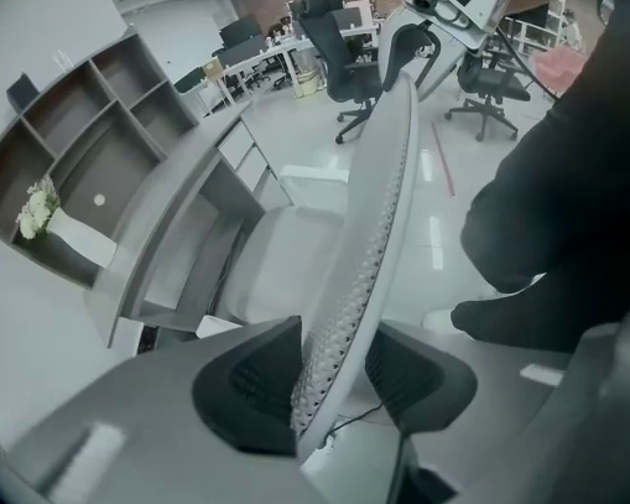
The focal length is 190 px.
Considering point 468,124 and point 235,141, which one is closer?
point 235,141

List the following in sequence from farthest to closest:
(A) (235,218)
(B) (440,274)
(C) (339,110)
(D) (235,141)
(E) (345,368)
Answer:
(C) (339,110) > (A) (235,218) > (B) (440,274) > (D) (235,141) > (E) (345,368)

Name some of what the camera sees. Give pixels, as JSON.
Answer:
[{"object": "backrest", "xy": [375, 224]}]

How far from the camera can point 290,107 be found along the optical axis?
6.744 feet

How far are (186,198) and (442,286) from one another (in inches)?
44.50

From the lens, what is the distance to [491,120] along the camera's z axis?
1.04 metres

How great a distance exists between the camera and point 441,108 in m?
1.28

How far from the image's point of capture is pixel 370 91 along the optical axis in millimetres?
955

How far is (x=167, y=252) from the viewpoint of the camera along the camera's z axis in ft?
2.66

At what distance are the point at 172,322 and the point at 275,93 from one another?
358.9 cm

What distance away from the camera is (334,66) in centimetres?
88.6

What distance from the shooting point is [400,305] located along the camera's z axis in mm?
833

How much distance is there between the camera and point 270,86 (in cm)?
289.8

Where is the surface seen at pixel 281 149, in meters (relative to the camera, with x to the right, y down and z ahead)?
(-0.336, -0.978, 1.621)

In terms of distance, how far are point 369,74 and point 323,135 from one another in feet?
2.23

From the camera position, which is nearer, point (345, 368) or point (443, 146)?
point (345, 368)

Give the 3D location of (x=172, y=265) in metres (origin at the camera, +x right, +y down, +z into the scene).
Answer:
(-0.720, 0.083, 0.838)

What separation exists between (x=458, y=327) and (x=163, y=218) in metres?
1.11
